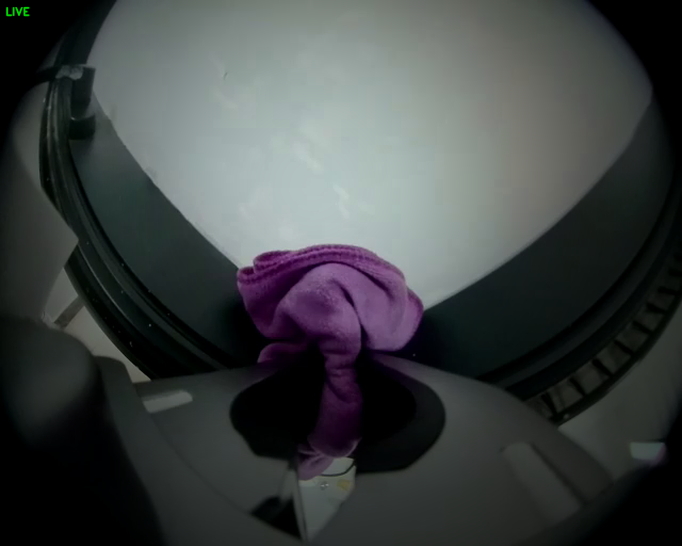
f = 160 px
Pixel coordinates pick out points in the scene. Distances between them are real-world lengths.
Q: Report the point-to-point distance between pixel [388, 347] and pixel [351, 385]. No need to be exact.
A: 3 cm
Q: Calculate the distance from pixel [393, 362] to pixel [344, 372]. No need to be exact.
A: 3 cm
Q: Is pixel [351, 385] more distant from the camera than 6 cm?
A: Yep
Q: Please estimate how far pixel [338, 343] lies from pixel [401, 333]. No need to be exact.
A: 4 cm
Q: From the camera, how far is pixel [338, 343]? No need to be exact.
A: 8 cm
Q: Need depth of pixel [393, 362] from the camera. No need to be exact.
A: 8 cm
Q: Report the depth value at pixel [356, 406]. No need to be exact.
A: 8 cm
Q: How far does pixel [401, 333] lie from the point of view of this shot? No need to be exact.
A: 10 cm
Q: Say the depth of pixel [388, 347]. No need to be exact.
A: 9 cm
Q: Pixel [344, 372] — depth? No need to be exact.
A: 8 cm
